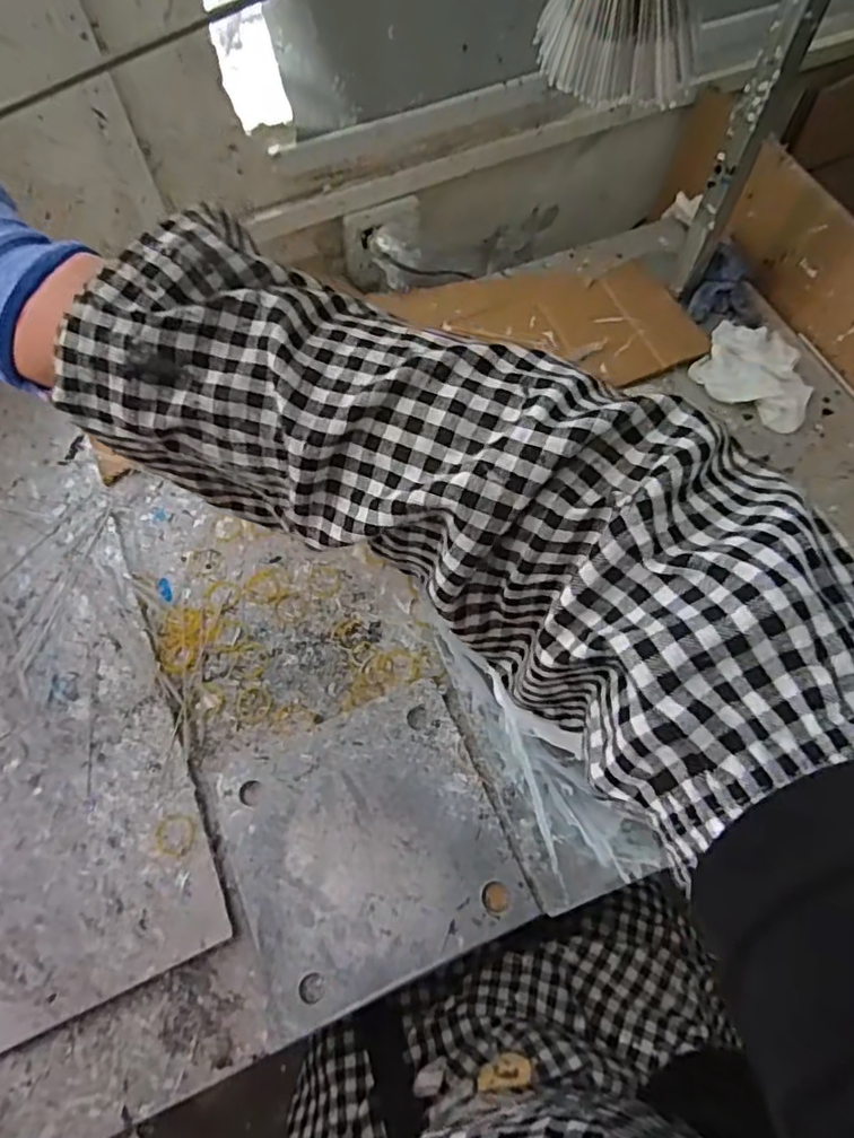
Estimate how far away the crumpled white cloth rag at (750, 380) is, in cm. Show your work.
Opposite edges: (692, 364), (802, 424)
Physical size ≈ 13.1 cm
Apparent size = √((802 - 692)² + (424 - 364)²) = 125 px
Focal length ≈ 650 px
Depth = focal length × physical size / apparent size = 650 × 13.1 / 125 = 68.1 cm
